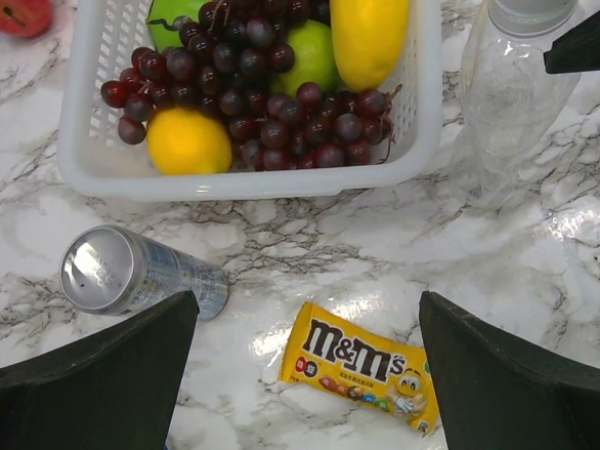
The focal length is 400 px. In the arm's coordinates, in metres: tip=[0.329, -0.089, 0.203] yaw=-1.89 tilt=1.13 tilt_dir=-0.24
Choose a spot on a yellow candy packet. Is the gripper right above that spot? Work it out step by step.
Yellow candy packet: at (351, 363)
Where the gripper would land: (352, 329)
Gap right in the image: about 0.000 m
Gap up in the image: about -0.025 m
Image right, in the arm's axes = (cos(yaw), sin(yaw)) = (cos(-1.89), sin(-1.89)) = (-0.314, -0.949)
Image up, in the arm's axes = (-sin(yaw), cos(yaw)) = (0.949, -0.314)
Move = gap right * image right + gap up * image up = 0.000 * (-0.314, -0.949) + (-0.025) * (0.949, -0.314) = (-0.024, 0.008) m
New position = tip + move = (0.329, -0.089) + (-0.024, 0.008) = (0.305, -0.081) m
Length of the move = sqrt((-0.024)^2 + 0.008^2) = 0.025 m
Lined up (within 0.02 m)? 0.025 >= 0.02, so no
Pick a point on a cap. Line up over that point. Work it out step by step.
Cap: at (517, 17)
Where the gripper would land: (352, 329)
Gap right in the image: about 0.085 m
Gap up in the image: about 0.106 m
Image right, in the arm's axes = (cos(yaw), sin(yaw)) = (cos(-1.89), sin(-1.89)) = (-0.314, -0.949)
Image up, in the arm's axes = (-sin(yaw), cos(yaw)) = (0.949, -0.314)
Move = gap right * image right + gap up * image up = 0.085 * (-0.314, -0.949) + 0.106 * (0.949, -0.314) = (0.074, -0.114) m
New position = tip + move = (0.329, -0.089) + (0.074, -0.114) = (0.403, -0.203) m
Length of the move = sqrt(0.074^2 + (-0.114)^2) = 0.136 m
Already lined up (within 0.02 m)? 0.136 >= 0.02, so no
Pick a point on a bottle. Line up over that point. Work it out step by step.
Bottle: at (512, 101)
Where the gripper would land: (352, 329)
Gap right in the image: about 0.090 m
Gap up in the image: about 0.093 m
Image right, in the arm's axes = (cos(yaw), sin(yaw)) = (cos(-1.89), sin(-1.89)) = (-0.314, -0.949)
Image up, in the arm's axes = (-sin(yaw), cos(yaw)) = (0.949, -0.314)
Move = gap right * image right + gap up * image up = 0.090 * (-0.314, -0.949) + 0.093 * (0.949, -0.314) = (0.060, -0.115) m
New position = tip + move = (0.329, -0.089) + (0.060, -0.115) = (0.389, -0.204) m
Length of the move = sqrt(0.060^2 + (-0.115)^2) = 0.130 m
Already lined up (within 0.02 m)? 0.130 >= 0.02, so no
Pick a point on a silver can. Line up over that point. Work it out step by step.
Silver can: at (114, 272)
Where the gripper would land: (352, 329)
Gap right in the image: about -0.118 m
Gap up in the image: about 0.024 m
Image right, in the arm's axes = (cos(yaw), sin(yaw)) = (cos(-1.89), sin(-1.89)) = (-0.314, -0.949)
Image up, in the arm's axes = (-sin(yaw), cos(yaw)) = (0.949, -0.314)
Move = gap right * image right + gap up * image up = -0.118 * (-0.314, -0.949) + 0.024 * (0.949, -0.314) = (0.060, 0.104) m
New position = tip + move = (0.329, -0.089) + (0.060, 0.104) = (0.389, 0.015) m
Length of the move = sqrt(0.060^2 + 0.104^2) = 0.120 m
Already lined up (within 0.02 m)? 0.120 >= 0.02, so no
